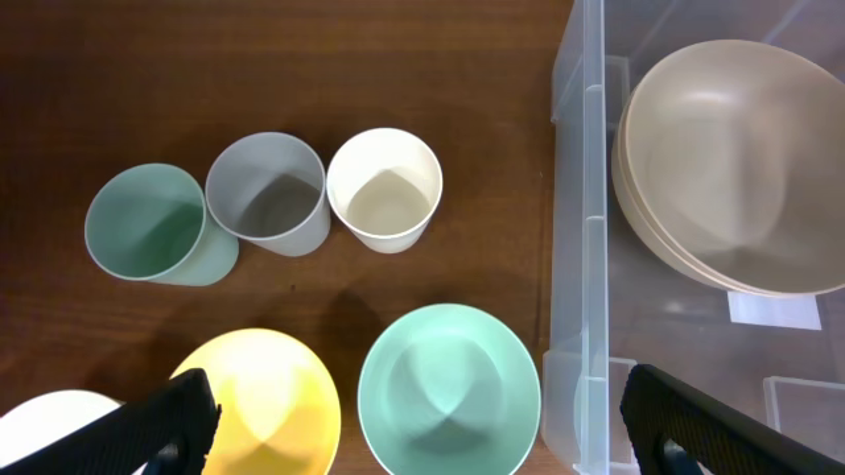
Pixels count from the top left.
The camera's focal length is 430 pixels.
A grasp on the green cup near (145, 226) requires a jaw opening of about 0.079 metres.
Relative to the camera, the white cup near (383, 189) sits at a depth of 0.358 metres.
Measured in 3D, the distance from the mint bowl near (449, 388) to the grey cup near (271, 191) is 0.209 metres.
